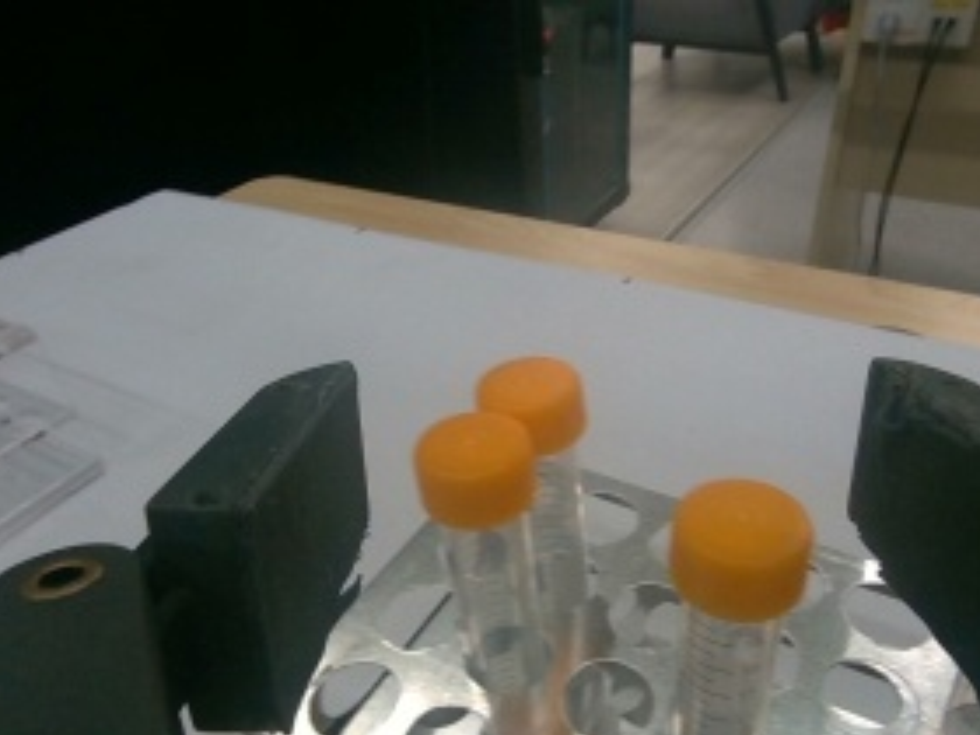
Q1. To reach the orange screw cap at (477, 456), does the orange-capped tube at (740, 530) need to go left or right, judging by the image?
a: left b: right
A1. a

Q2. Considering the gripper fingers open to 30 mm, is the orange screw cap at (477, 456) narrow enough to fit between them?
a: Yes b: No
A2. a

